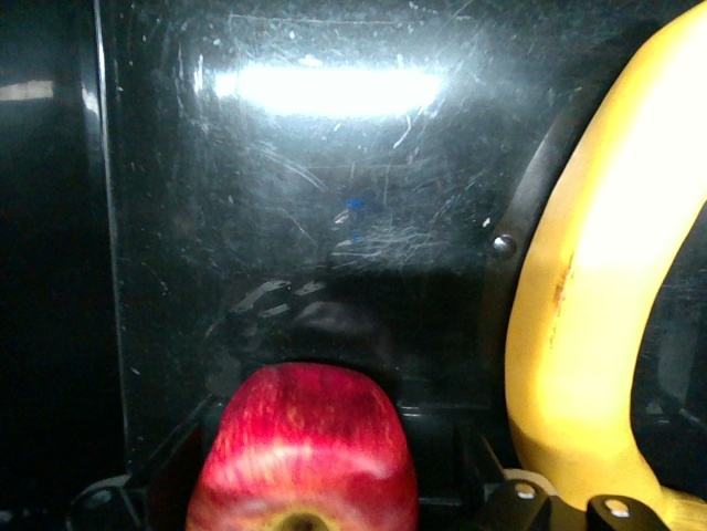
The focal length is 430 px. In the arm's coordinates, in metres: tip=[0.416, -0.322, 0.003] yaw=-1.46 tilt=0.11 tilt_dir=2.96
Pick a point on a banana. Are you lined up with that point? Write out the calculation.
Banana: at (598, 289)
Going straight down, the gripper lands at: (331, 421)
Gap right in the image: about 0.084 m
Gap up in the image: about 0.061 m
Image right, in the arm's axes = (cos(yaw), sin(yaw)) = (cos(-1.46), sin(-1.46)) = (0.111, -0.994)
Image up, in the arm's axes = (-sin(yaw), cos(yaw)) = (0.994, 0.111)
Move = gap right * image right + gap up * image up = 0.084 * (0.111, -0.994) + 0.061 * (0.994, 0.111) = (0.070, -0.077) m
Goal = tip + move = (0.416, -0.322) + (0.070, -0.077) = (0.486, -0.399) m
Length of the move = sqrt(0.070^2 + (-0.077)^2) = 0.104 m
Lined up (within 0.02 m)? 0.104 >= 0.02, so no
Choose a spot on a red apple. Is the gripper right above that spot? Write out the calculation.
Red apple: at (303, 431)
Going straight down, the gripper lands at: (331, 421)
Gap right in the image: about -0.002 m
Gap up in the image: about 0.026 m (as if seen from straight overhead; perspective puts the point's pixel below the landing spot)
Image right, in the arm's axes = (cos(yaw), sin(yaw)) = (cos(-1.46), sin(-1.46)) = (0.111, -0.994)
Image up, in the arm's axes = (-sin(yaw), cos(yaw)) = (0.994, 0.111)
Move = gap right * image right + gap up * image up = -0.002 * (0.111, -0.994) + 0.026 * (0.994, 0.111) = (0.026, 0.005) m
Goal = tip + move = (0.416, -0.322) + (0.026, 0.005) = (0.442, -0.317) m
Length of the move = sqrt(0.026^2 + 0.005^2) = 0.026 m
Lined up (within 0.02 m)? 0.026 >= 0.02, so no
